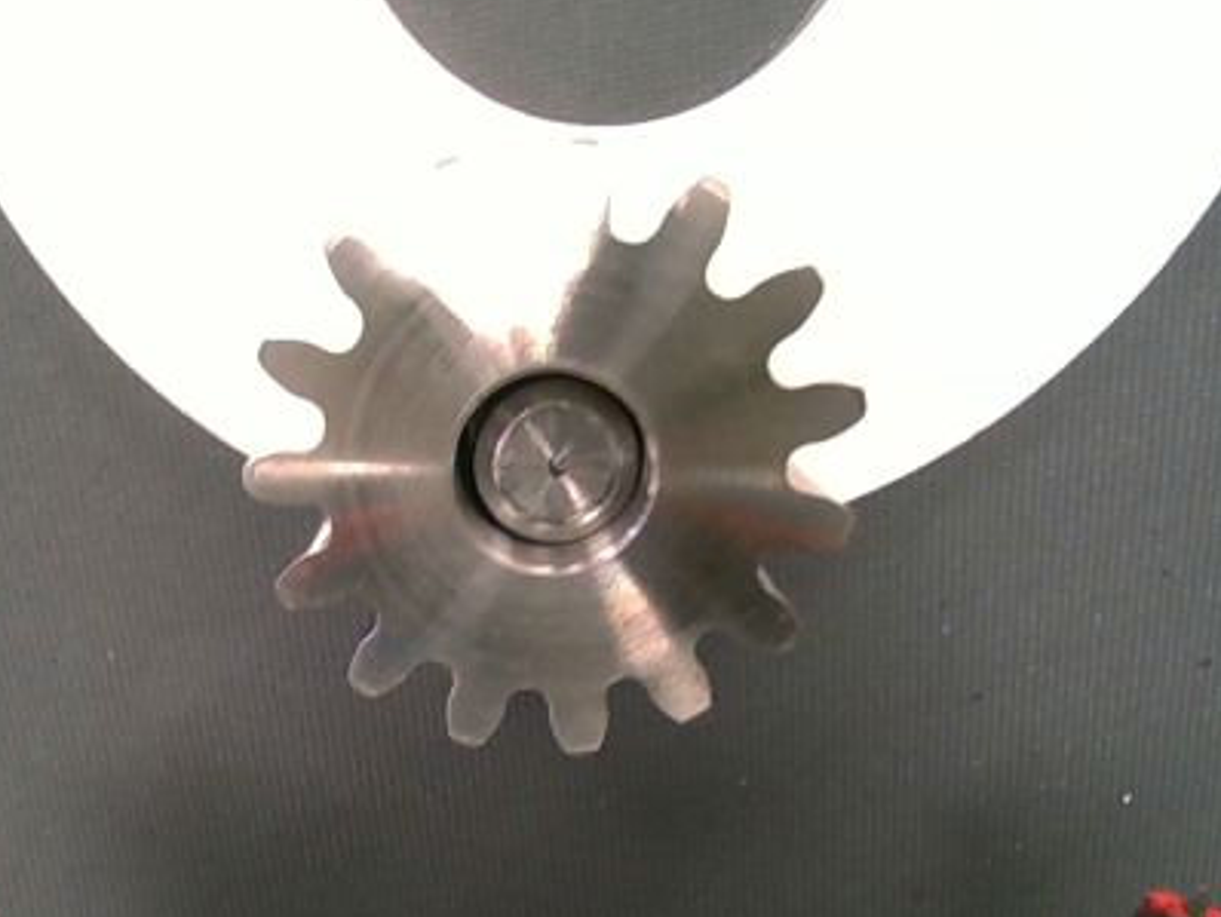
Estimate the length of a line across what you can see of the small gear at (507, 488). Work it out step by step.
Physical size ≈ 4.0 cm
Edges: (326, 518), (829, 437)
Apparent size = √((829 - 326)² + (518 - 437)²) = 509 px
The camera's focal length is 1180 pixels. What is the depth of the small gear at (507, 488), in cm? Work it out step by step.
Distance from the camera = focal length · physical size / apparent size = 1180 · 4.0 / 509 = 9.3 cm
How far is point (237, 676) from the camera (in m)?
0.144
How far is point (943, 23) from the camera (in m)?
0.112
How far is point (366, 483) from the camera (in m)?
0.095
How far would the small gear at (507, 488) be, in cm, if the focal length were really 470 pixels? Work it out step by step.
Distance from the camera = focal length · physical size / apparent size = 470 · 4.0 / 509 = 3.7 cm
